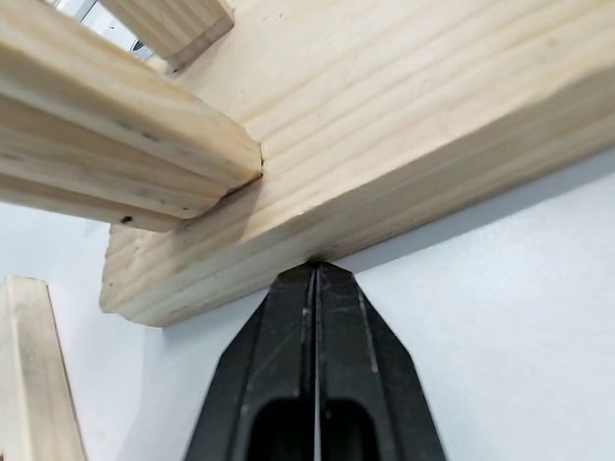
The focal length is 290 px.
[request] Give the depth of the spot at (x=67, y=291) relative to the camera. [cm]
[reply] Along the camera's viewing axis, the spot at (x=67, y=291) is 17.3 cm out.
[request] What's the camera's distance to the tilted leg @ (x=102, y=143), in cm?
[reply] Relative to the camera, the tilted leg @ (x=102, y=143) sits at a depth of 6.3 cm.
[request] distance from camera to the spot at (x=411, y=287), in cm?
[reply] Measured from the camera, the spot at (x=411, y=287) is 8.0 cm away.
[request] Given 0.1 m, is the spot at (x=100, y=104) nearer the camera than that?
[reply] yes
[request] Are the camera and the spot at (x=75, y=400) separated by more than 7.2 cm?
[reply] yes
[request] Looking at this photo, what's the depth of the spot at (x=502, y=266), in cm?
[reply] Measured from the camera, the spot at (x=502, y=266) is 7.3 cm away.
